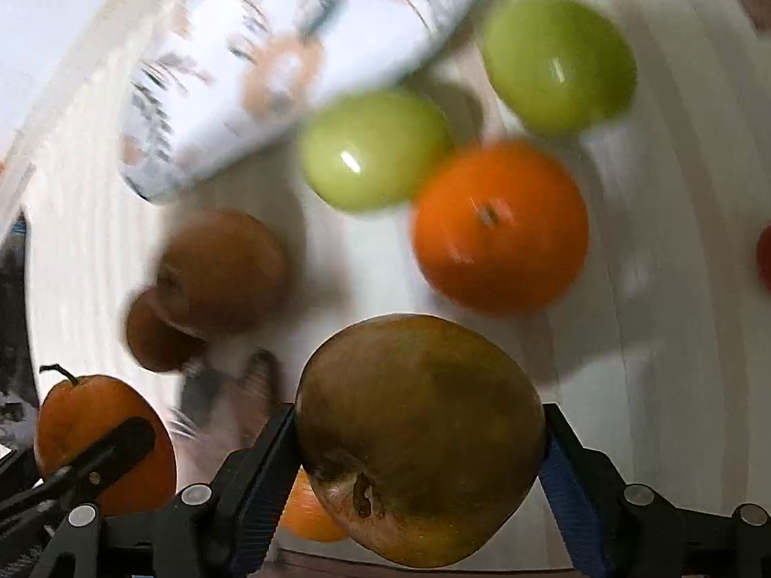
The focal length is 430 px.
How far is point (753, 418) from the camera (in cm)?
12.5
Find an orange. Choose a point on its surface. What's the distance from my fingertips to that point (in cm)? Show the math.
Where the fingertips would meet: at (420, 418), depth ≈ 12.9 cm
Orange: at (500, 227), depth ≈ 11.9 cm
Ahead = object depth − fingertip depth = 11.9 − 12.9 = -1.0 cm
Right of the fingertips ≈ 2.3 cm
Down from the fingertips ≈ -5.8 cm
Distance = √(ahead² + right² + down²) = √((-1.0)² + 2.3² + (-5.8)²) = 6.3 cm
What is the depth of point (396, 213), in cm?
18.2
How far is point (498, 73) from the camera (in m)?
0.132
